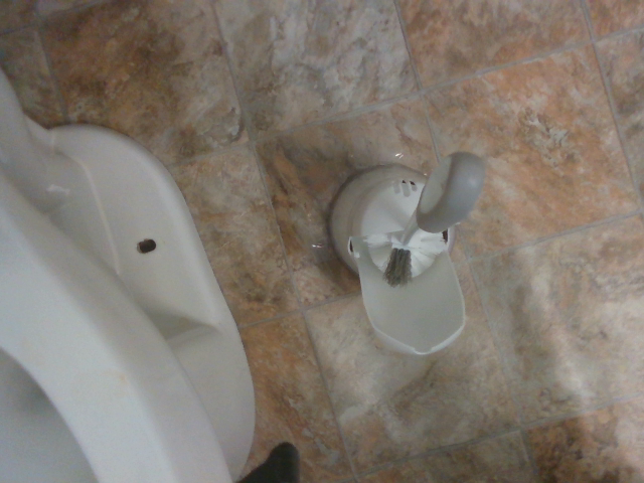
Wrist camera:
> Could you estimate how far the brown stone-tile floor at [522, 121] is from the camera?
~67.9 cm.
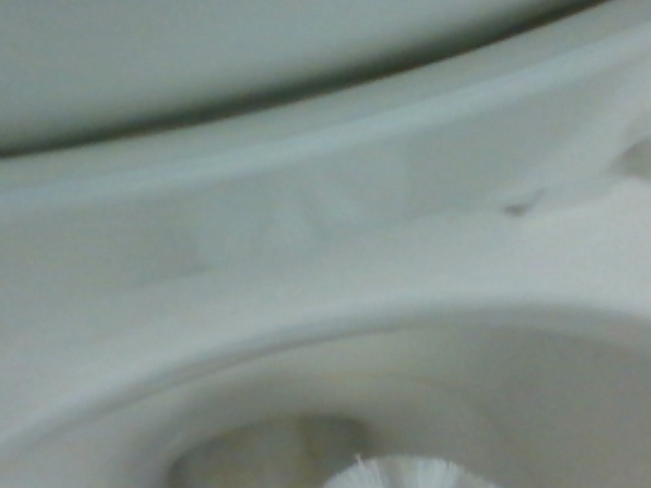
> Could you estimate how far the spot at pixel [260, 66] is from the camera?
~21.5 cm.
